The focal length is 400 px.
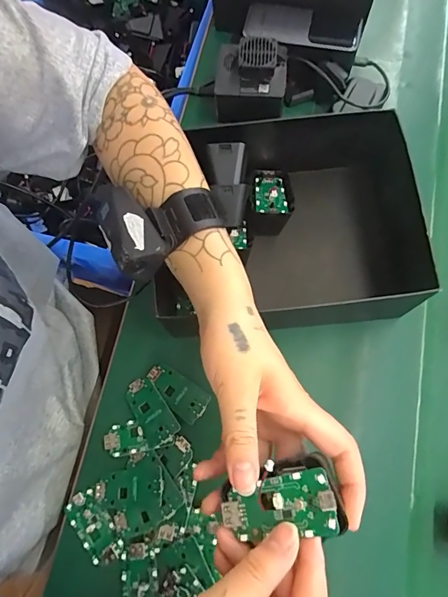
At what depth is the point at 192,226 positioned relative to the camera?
282 mm

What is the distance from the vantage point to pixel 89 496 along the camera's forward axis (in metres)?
0.359

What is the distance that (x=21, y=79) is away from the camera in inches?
9.79

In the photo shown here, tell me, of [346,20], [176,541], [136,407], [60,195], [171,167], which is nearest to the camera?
[171,167]

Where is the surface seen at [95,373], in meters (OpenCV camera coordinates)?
(-0.147, 0.085, 0.454)

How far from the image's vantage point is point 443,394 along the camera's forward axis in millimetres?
390

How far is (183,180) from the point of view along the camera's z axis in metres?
0.293

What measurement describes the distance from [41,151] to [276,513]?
29.9 centimetres

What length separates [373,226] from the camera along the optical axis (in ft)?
1.350

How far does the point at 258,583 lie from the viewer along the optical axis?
19.1 cm

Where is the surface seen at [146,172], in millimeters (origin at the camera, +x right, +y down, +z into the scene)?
(-58, -94, 296)

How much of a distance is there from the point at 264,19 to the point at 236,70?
73 mm

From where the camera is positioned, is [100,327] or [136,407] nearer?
[136,407]

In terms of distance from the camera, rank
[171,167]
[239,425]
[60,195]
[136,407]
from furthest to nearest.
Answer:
[60,195] > [136,407] > [171,167] > [239,425]

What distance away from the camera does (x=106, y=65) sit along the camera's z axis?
292mm

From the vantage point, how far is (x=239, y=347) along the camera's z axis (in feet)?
0.797

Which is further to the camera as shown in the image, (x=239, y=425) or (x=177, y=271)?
(x=177, y=271)

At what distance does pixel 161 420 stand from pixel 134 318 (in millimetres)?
107

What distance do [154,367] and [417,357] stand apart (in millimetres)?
259

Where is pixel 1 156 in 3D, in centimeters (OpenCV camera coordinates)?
(-16.8, -10.7, 30.0)

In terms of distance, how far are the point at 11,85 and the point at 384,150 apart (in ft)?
1.054

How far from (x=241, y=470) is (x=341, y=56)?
0.451 meters

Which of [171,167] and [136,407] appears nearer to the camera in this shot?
[171,167]
